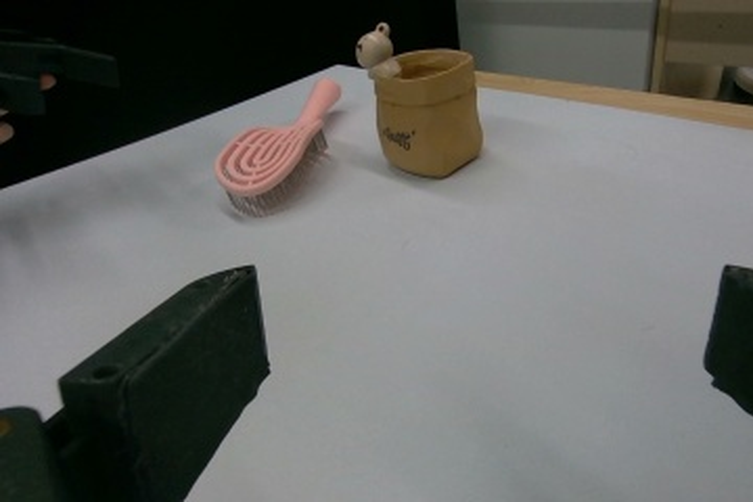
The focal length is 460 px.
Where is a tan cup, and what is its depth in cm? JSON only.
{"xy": [425, 99], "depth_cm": 31.2}
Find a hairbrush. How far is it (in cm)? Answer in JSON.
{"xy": [262, 160], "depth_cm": 35.4}
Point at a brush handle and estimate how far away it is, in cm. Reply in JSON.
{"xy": [327, 90], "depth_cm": 48.3}
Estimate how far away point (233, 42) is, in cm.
121.0
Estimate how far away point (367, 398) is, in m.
0.200
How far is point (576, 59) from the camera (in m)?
1.481
